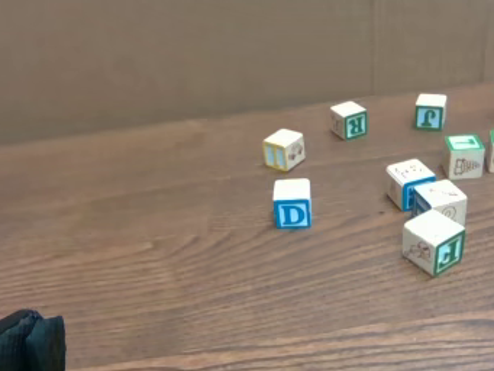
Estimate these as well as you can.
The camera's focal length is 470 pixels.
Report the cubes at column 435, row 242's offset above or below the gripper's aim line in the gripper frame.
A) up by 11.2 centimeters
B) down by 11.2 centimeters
B)
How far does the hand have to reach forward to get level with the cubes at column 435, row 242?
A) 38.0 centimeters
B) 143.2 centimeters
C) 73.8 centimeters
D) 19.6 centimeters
D)
